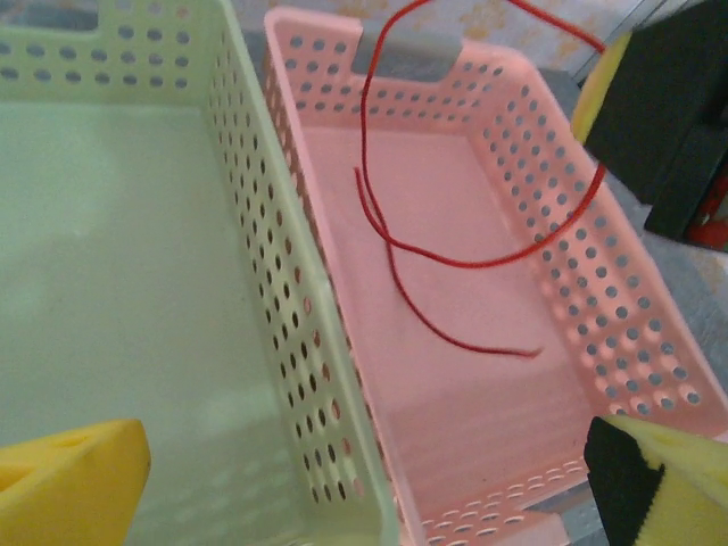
The pink basket at <637, 330> and the green basket at <263, 228>: which is further from the camera? Answer: The pink basket, it's more distant.
The spot at pixel <178, 90> and the spot at pixel <400, 133>: which is further from the camera? Answer: The spot at pixel <400, 133>, it's more distant.
The spot at pixel <114, 406> and the spot at pixel <529, 344>: which is further from the camera? Answer: The spot at pixel <529, 344>, it's more distant.
The spot at pixel <631, 354> and the spot at pixel <163, 42>: which is further from the camera? Answer: The spot at pixel <631, 354>, it's more distant.
The spot at pixel <648, 416> is less than 65 centimetres from camera, true? True or false? Answer: True.
